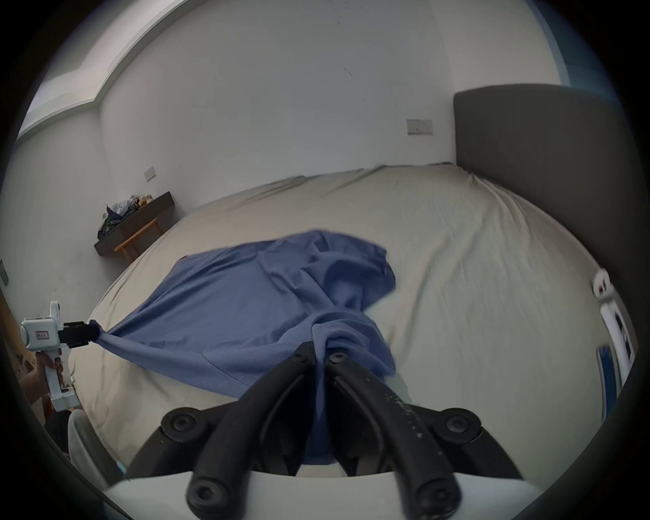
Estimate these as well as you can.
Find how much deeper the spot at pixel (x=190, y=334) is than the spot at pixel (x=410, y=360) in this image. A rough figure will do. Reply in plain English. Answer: The depth gap between the spot at pixel (x=410, y=360) and the farther spot at pixel (x=190, y=334) is 5 centimetres.
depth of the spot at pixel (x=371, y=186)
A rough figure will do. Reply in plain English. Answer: Looking through the camera, the spot at pixel (x=371, y=186) is about 78 centimetres away.
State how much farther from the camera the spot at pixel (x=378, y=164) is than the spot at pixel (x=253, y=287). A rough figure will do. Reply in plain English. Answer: The spot at pixel (x=378, y=164) is farther from the camera than the spot at pixel (x=253, y=287) by 78 centimetres.
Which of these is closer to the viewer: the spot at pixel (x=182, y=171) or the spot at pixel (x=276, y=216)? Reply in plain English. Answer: Measured from the camera, the closer of the spot at pixel (x=182, y=171) and the spot at pixel (x=276, y=216) is the spot at pixel (x=276, y=216).
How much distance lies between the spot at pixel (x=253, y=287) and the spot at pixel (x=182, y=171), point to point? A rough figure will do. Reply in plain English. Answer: Going straight from the spot at pixel (x=253, y=287) to the spot at pixel (x=182, y=171) covers 154 centimetres.
